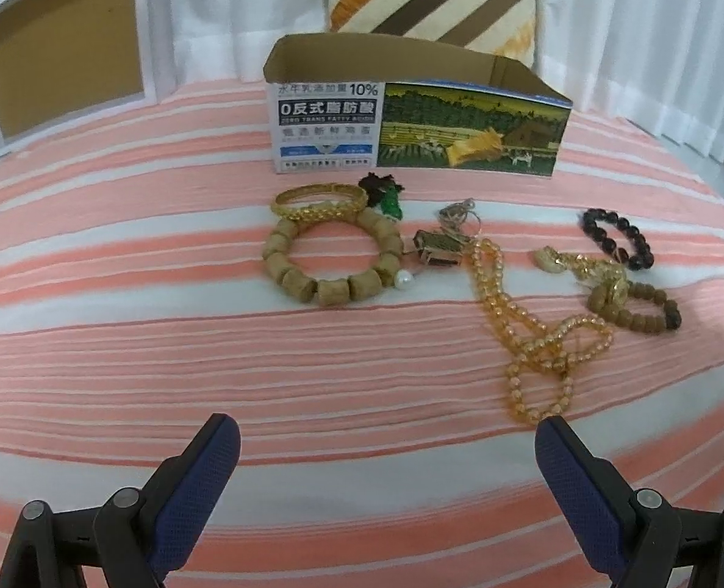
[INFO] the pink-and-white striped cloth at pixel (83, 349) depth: 16.8 centimeters.
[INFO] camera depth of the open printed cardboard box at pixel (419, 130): 29.5 centimeters.
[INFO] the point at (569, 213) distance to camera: 29.7 centimeters.
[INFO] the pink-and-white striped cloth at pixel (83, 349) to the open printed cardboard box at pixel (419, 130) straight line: 29.4 centimeters.
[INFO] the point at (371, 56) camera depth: 40.6 centimeters.
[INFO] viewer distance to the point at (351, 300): 20.4 centimeters.
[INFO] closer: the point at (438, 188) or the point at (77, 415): The point at (77, 415).
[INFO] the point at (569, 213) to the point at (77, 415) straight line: 38.6 centimeters.
